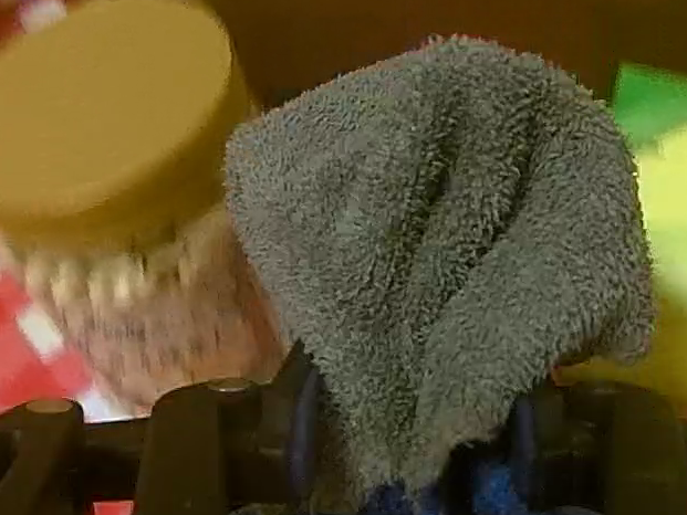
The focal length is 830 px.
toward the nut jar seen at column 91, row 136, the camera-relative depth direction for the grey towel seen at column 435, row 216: farther
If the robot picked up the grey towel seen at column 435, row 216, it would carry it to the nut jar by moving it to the left in the frame.
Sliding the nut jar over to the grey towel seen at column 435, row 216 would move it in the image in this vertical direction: down.
